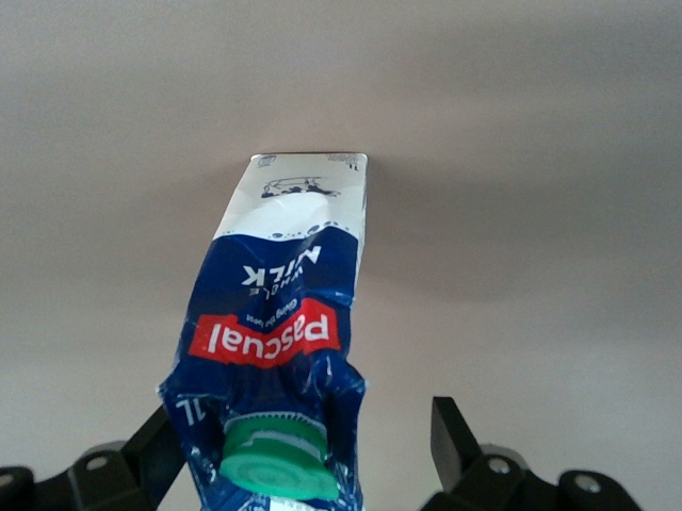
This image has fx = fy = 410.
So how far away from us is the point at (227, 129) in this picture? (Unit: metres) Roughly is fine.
~0.26 m

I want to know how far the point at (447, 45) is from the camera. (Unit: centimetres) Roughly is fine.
~23 cm

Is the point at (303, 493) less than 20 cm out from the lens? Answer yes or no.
yes

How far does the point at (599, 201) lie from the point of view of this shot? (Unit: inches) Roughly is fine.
~11 in

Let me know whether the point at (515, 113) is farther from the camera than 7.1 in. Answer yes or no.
yes

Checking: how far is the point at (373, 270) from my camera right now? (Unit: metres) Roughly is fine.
~0.31 m

